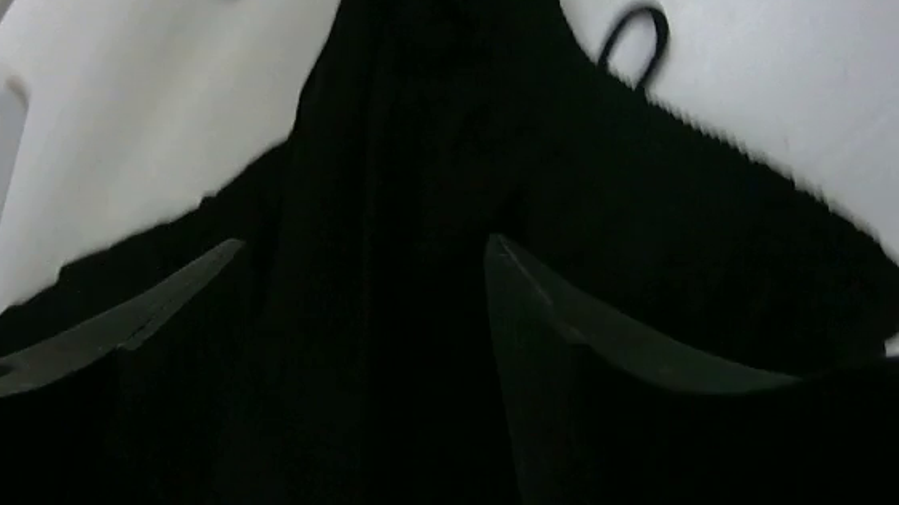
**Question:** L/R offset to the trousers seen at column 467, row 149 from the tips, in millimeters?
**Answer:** 38 millimeters right.

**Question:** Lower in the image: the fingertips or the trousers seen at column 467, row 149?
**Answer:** The fingertips.

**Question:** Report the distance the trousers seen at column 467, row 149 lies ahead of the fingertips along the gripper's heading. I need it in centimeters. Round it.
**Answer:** About 10 centimeters.

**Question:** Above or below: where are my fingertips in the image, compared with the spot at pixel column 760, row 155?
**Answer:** Below.

